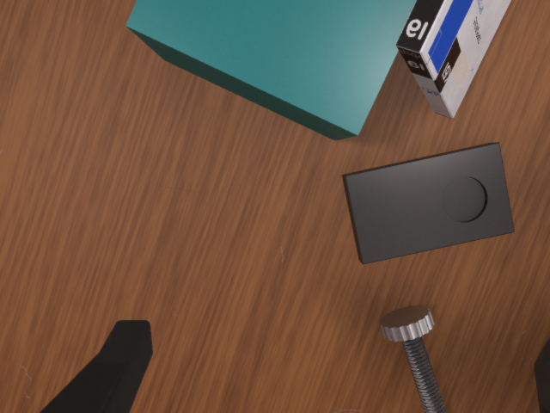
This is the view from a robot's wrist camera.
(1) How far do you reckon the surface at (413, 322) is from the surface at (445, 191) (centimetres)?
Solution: 6.2 cm.
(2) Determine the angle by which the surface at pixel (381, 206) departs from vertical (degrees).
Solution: 90°.
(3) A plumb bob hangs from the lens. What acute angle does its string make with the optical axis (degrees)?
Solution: 6°.
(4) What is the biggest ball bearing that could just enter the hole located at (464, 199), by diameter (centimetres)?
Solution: 2.1 cm.
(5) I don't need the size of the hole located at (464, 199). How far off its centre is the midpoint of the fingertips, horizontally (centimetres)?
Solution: 7.0 cm.
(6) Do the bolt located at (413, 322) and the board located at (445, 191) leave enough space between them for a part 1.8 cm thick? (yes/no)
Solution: Yes.
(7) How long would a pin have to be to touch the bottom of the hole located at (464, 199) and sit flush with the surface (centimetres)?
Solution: 0.3 cm.
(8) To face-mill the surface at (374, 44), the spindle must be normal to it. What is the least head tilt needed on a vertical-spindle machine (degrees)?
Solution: 0°.
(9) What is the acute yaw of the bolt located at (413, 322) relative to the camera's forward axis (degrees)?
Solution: 14°.
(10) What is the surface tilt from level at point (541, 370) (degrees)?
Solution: 84°.
